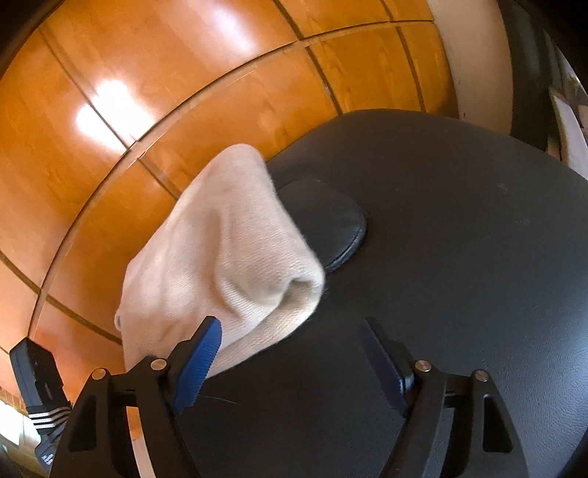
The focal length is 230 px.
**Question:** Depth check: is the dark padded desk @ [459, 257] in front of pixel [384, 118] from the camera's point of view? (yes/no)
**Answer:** Yes

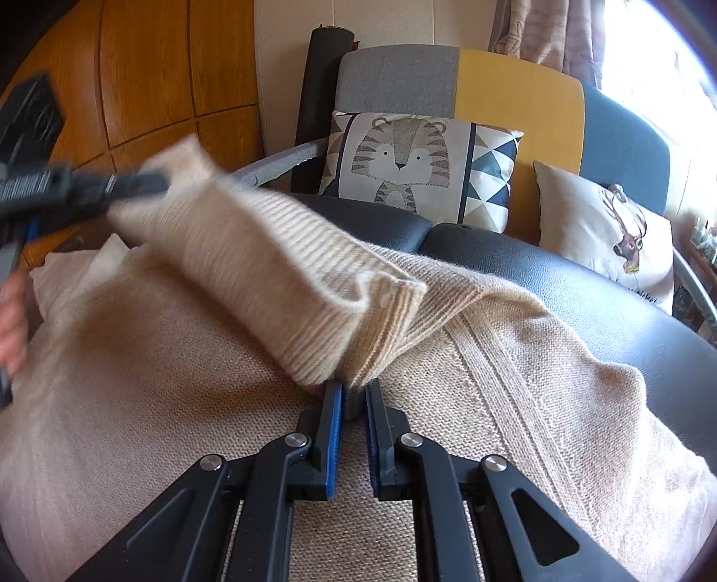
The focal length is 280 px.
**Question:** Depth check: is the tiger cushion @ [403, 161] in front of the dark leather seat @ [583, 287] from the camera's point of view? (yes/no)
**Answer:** No

